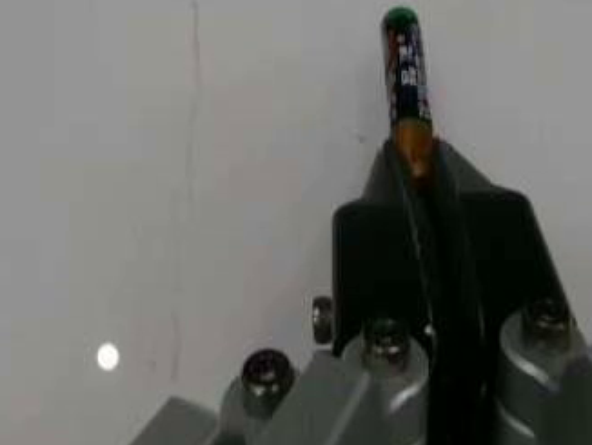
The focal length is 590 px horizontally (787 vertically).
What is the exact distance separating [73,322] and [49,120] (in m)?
0.048

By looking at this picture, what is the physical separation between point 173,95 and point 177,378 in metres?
0.061

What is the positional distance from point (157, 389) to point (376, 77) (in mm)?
79

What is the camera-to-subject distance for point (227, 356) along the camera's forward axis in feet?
0.392

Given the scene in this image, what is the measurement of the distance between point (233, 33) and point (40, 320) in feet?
0.247

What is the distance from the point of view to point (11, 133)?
0.502 ft

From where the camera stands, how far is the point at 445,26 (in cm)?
16.0

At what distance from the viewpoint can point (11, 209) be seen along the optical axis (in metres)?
0.141

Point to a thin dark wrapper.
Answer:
(407,84)

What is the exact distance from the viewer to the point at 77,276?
0.430 feet

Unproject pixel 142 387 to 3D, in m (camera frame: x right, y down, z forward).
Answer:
(-0.029, 0.024, 0.118)

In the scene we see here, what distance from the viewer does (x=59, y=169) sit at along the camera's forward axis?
146mm

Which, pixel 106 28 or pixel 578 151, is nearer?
pixel 578 151

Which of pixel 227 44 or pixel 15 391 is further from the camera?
pixel 227 44

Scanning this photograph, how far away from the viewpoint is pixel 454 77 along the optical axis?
0.495 ft

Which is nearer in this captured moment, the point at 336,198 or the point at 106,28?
the point at 336,198

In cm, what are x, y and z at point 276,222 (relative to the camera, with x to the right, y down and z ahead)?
(-0.4, 0.0, 13.4)

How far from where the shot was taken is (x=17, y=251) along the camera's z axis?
136 millimetres
